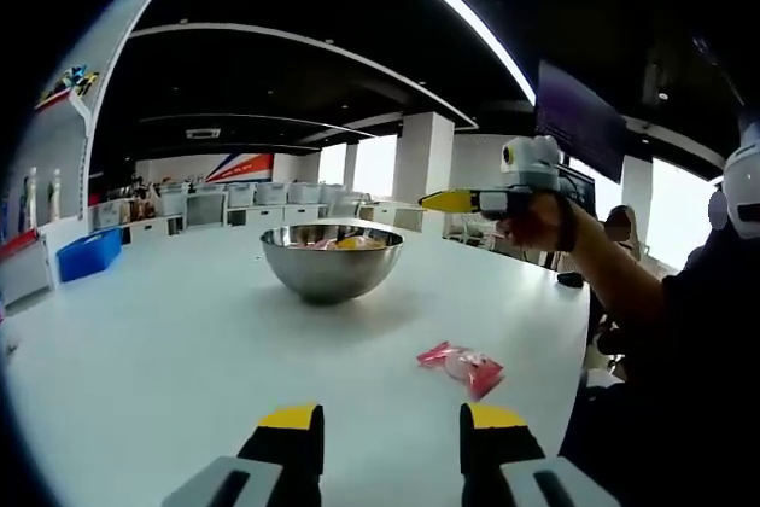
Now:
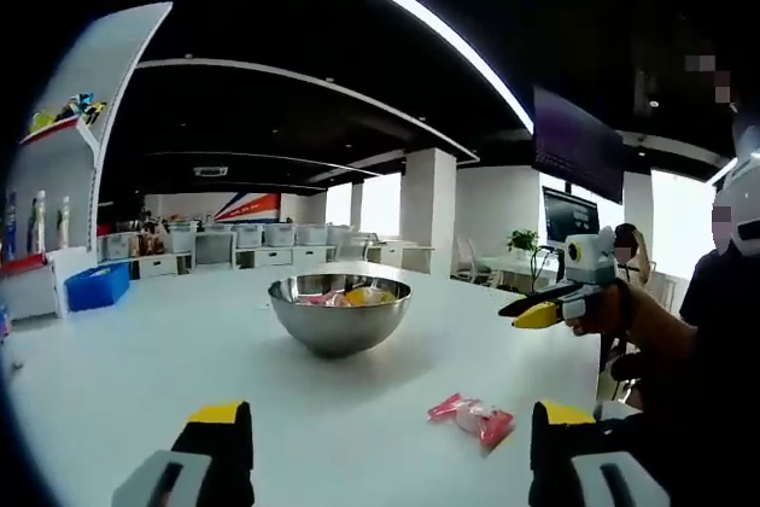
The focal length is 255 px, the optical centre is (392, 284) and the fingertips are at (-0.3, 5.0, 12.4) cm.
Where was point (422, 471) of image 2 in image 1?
[412, 416]
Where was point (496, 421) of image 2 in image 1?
[486, 370]
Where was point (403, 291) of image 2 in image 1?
[395, 240]
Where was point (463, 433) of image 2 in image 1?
[453, 380]
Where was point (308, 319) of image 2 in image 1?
[300, 263]
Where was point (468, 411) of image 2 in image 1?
[458, 357]
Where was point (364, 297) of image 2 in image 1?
[356, 245]
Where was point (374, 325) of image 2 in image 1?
[365, 270]
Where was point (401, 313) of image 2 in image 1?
[392, 261]
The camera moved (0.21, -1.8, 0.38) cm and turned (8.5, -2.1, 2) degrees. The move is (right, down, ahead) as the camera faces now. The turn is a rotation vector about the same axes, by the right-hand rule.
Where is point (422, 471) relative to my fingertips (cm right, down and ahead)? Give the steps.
Match in image 1: (412, 416)
Lens distortion: too large to triangulate
Estimated depth ≈ 15.5 cm
Right of the camera ≈ 2.3 cm
Down from the camera ≈ 14.2 cm
From the fingertips = (right, down, depth) - fingertips = (2.3, 14.2, 15.5) - (-0.3, 5.0, 12.4) = (2.6, 9.2, 3.1) cm
If I closed now, would that point be between the fingertips? no
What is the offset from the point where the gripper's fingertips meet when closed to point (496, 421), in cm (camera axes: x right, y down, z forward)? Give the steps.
Match in image 1: (486, 370)
Lens distortion: too large to triangulate
Estimated depth ≈ 19.2 cm
Right of the camera ≈ 9.5 cm
Down from the camera ≈ 12.4 cm
From the fingertips = (right, down, depth) - fingertips = (9.5, 12.4, 19.2) - (-0.3, 5.0, 12.4) = (9.8, 7.4, 6.8) cm
If I closed now, would that point be between the fingertips? no
